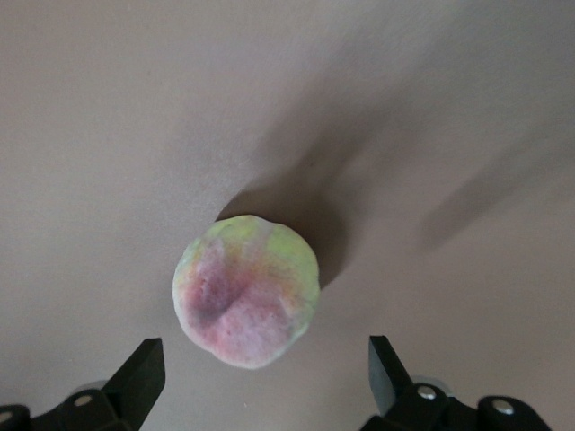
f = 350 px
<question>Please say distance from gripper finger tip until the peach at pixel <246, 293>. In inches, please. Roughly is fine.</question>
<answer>Around 1 in to the peach at pixel <246, 293>.</answer>
